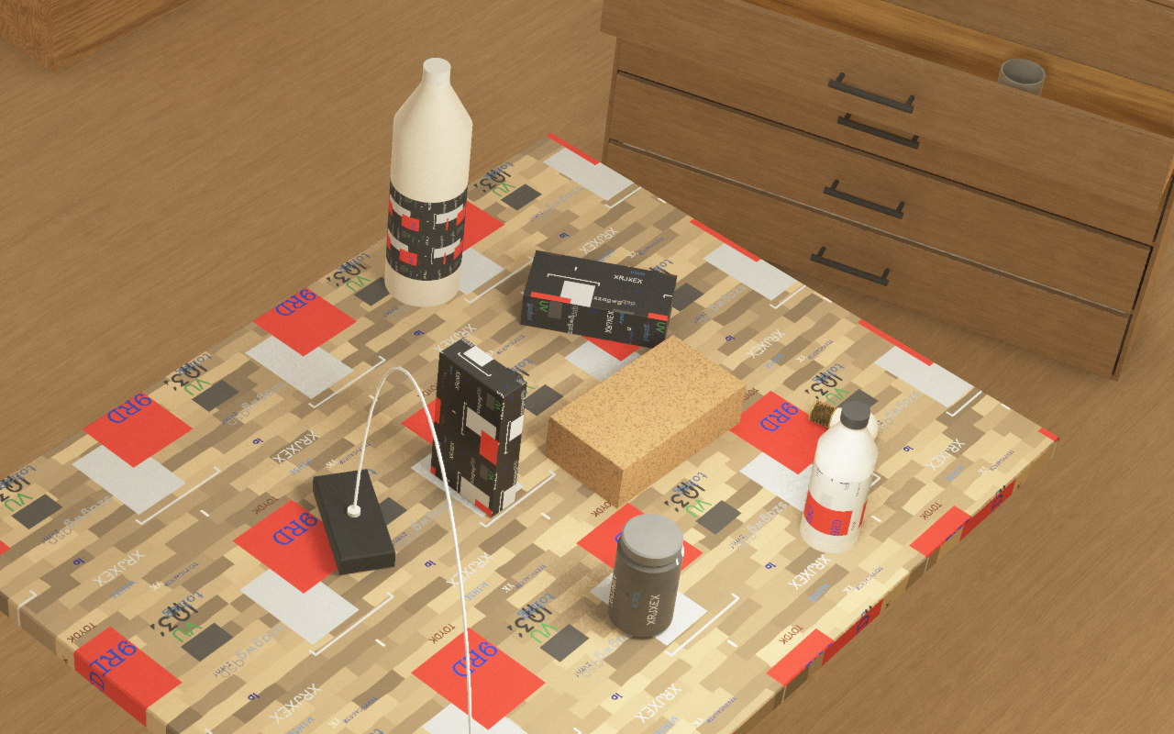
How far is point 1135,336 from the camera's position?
4186 millimetres

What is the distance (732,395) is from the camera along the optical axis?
114.44 inches

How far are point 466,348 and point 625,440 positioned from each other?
21.2 centimetres

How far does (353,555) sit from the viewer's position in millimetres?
2720

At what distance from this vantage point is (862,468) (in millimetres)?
2740

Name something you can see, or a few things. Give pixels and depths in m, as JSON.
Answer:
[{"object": "jar", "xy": [646, 575], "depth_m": 2.639}, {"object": "bottle", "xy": [428, 191], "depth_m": 2.939}]

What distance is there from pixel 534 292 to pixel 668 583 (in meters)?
0.495

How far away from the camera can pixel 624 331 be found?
3.027m

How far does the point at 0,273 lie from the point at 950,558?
1520 mm

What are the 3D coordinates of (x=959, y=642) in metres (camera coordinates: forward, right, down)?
(3.707, 0.524, 0.387)

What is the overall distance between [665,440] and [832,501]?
196 mm

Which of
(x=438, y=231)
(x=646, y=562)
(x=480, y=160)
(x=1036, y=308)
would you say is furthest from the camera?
(x=480, y=160)

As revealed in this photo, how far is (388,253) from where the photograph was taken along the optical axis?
3036 mm

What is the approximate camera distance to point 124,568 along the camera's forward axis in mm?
2711

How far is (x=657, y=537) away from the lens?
264.6cm

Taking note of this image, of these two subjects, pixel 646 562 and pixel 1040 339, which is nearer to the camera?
pixel 646 562

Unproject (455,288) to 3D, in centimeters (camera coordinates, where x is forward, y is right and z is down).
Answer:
(306.6, -15.3, -9.1)

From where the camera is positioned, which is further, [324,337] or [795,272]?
[795,272]
